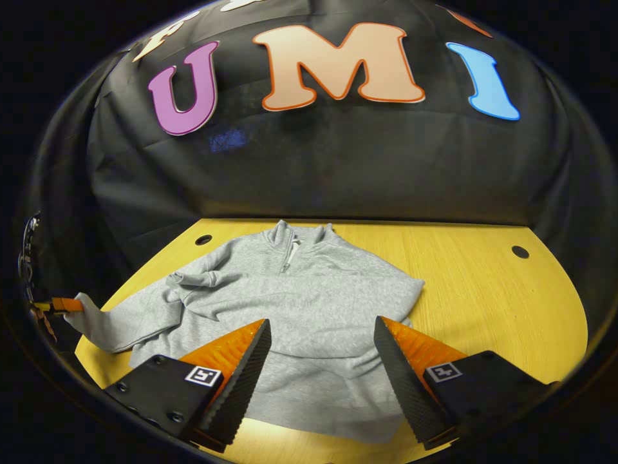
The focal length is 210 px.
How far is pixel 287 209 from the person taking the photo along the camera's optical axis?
566 mm

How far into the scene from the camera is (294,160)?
0.48 meters

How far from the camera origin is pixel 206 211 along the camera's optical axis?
638 mm

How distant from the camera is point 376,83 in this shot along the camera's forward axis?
0.33 meters

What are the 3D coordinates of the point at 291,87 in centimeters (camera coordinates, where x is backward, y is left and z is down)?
(-36.3, 4.8, -37.2)

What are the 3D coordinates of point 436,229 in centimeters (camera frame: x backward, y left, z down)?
(-45.8, -32.4, -0.9)

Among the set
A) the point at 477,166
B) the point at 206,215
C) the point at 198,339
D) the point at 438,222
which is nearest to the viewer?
the point at 198,339

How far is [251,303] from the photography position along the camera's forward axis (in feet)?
1.01

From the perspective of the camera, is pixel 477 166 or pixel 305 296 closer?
pixel 305 296

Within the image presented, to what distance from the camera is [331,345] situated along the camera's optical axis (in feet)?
0.67

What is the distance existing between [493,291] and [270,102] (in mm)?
651

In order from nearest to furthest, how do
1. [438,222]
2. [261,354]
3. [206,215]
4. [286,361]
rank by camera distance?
[261,354] < [286,361] < [438,222] < [206,215]

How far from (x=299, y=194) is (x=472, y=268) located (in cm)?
45.5

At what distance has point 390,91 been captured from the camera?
33.0 centimetres

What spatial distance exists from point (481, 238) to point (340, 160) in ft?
1.39

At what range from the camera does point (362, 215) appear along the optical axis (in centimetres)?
52.3

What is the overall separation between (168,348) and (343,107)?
628 millimetres

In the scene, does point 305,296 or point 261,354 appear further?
point 305,296

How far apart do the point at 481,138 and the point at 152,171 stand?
0.95m

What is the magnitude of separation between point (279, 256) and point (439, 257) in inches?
13.63

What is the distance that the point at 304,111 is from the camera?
0.40m

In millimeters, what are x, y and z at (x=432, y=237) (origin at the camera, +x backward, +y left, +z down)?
(-433, -297, 13)

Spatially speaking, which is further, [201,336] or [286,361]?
[201,336]
